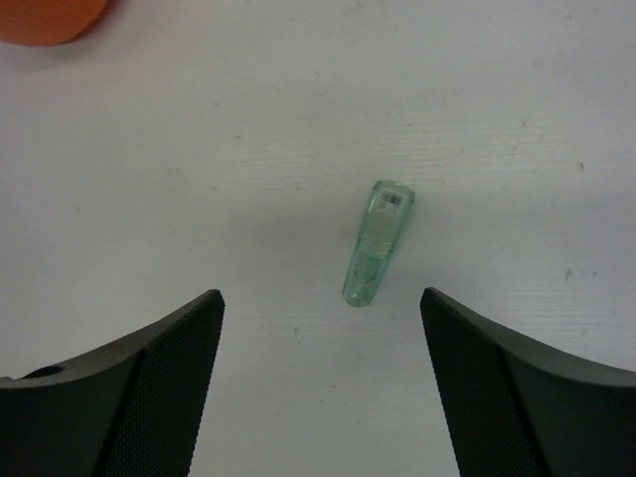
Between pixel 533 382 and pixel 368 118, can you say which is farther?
pixel 368 118

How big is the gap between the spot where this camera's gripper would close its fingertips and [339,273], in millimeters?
116

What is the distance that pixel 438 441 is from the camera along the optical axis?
10.45 inches

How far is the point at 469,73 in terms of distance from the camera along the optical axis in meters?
0.23

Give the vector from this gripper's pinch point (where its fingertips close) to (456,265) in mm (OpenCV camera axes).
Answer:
(84, -4, 99)

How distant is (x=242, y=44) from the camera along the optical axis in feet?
0.84

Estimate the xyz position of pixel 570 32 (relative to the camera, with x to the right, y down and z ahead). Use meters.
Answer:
(0.139, -0.120, 0.219)

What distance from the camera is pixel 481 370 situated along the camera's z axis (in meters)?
0.10

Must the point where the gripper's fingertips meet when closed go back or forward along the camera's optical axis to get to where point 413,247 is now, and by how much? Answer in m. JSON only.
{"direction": "forward", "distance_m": 0.103}

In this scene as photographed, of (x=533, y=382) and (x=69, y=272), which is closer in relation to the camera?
(x=533, y=382)

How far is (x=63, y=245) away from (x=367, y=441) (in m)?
0.28

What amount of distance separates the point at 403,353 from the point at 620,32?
8.87 inches

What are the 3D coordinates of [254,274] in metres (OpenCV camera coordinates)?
(-0.050, 0.021, 0.277)

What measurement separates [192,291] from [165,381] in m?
0.20

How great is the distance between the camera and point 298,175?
0.26m

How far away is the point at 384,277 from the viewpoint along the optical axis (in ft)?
0.85

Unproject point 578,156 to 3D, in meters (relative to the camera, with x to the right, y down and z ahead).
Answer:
(0.148, -0.052, 0.226)

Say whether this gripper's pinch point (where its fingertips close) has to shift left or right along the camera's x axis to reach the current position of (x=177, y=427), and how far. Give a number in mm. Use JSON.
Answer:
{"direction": "left", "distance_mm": 39}

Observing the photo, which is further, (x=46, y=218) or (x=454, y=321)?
(x=46, y=218)

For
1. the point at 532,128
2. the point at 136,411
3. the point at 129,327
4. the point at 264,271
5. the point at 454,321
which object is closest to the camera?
the point at 136,411

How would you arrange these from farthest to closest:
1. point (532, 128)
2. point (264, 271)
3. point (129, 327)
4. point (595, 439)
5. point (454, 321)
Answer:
point (129, 327) > point (264, 271) > point (532, 128) > point (454, 321) > point (595, 439)

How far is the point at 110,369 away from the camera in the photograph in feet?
0.25

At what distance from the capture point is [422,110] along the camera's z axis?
240 millimetres

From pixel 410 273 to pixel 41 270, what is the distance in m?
0.29

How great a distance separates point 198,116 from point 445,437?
0.28 metres

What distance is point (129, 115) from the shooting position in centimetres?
28.1

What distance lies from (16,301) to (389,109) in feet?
1.11
